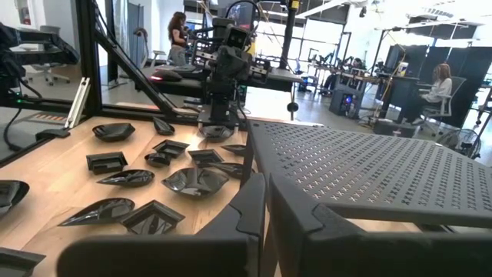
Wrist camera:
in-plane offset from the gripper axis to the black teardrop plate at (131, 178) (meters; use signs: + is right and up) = -0.20, -0.15
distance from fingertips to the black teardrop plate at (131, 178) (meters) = 0.37
